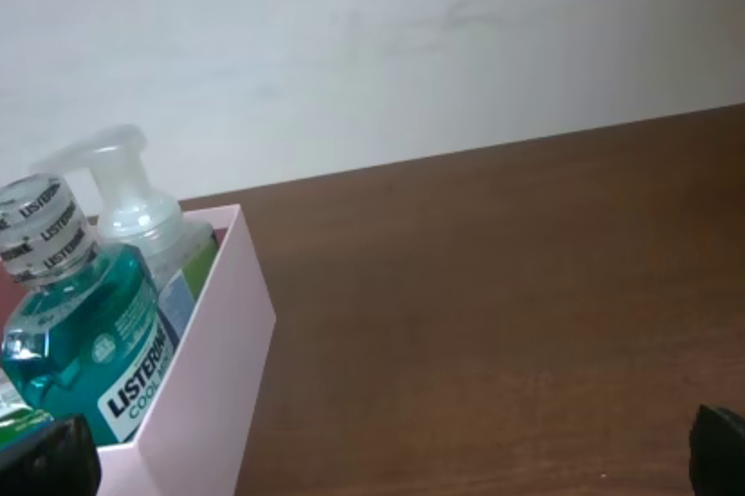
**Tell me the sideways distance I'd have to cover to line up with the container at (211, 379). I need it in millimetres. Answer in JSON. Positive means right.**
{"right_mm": -83}

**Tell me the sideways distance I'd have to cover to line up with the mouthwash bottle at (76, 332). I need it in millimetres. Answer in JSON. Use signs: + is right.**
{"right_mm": -113}

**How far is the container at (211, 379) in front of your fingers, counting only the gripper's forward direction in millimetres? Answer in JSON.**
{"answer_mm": 161}

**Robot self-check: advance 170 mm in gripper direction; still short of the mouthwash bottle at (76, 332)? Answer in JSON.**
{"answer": false}

